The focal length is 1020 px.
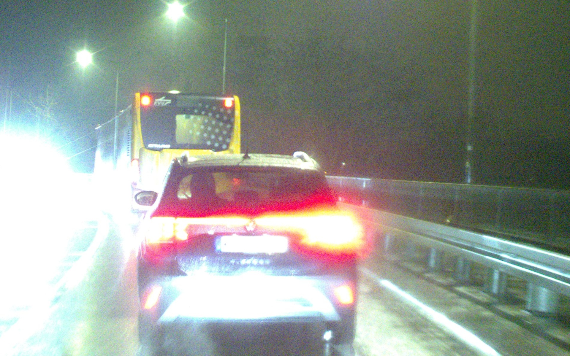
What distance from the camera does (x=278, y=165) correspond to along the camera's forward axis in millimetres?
7288

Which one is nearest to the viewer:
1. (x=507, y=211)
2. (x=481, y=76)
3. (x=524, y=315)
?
(x=524, y=315)

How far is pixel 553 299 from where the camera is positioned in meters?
9.02

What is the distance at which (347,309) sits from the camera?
699cm

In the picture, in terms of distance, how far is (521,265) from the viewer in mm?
9331

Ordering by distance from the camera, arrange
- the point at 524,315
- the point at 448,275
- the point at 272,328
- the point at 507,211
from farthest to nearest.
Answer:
the point at 507,211
the point at 448,275
the point at 524,315
the point at 272,328

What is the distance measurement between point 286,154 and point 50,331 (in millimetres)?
3154

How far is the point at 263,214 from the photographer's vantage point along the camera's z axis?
7032mm

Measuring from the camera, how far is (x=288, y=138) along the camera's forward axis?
717cm

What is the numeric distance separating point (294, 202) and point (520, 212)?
453 inches

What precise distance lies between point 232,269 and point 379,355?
49.2 inches

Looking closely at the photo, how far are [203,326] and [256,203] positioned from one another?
2.99ft

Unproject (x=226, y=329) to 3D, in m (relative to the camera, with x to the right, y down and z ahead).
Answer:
(-0.38, 1.05, 6.92)

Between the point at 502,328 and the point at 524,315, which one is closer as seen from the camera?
the point at 502,328

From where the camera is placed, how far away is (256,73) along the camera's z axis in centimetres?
709

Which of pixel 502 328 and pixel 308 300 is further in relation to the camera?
pixel 502 328

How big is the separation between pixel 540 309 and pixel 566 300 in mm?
818

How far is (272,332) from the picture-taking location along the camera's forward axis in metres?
7.00

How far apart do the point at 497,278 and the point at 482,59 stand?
1170 centimetres

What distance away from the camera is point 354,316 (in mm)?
7087

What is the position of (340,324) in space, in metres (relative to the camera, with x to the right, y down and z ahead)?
(0.40, 1.04, 7.08)

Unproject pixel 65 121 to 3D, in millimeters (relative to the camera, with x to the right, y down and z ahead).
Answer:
(-16141, -3900, 75545)

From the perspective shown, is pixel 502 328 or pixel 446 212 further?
pixel 446 212
